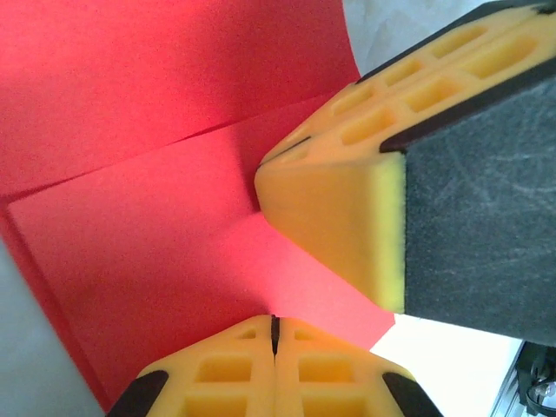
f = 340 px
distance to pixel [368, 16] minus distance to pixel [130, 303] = 35 mm
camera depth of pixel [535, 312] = 60 mm
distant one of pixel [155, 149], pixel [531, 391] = pixel [531, 391]
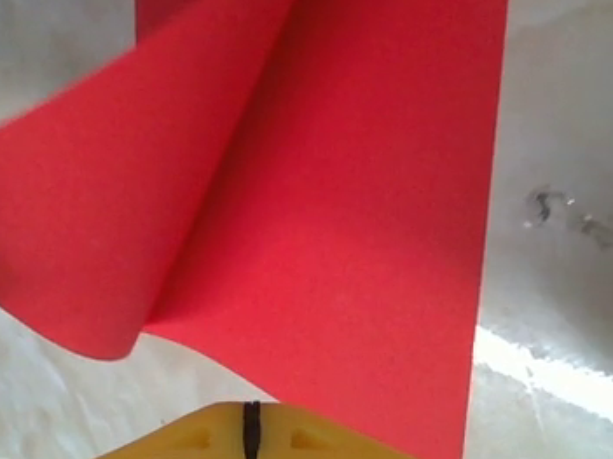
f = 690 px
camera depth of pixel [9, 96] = 231 mm
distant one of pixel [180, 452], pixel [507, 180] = pixel [507, 180]
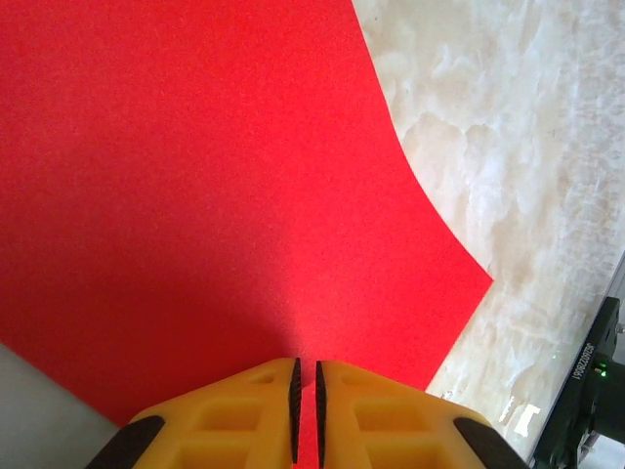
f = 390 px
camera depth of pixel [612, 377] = 315 mm
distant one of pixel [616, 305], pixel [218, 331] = pixel [616, 305]
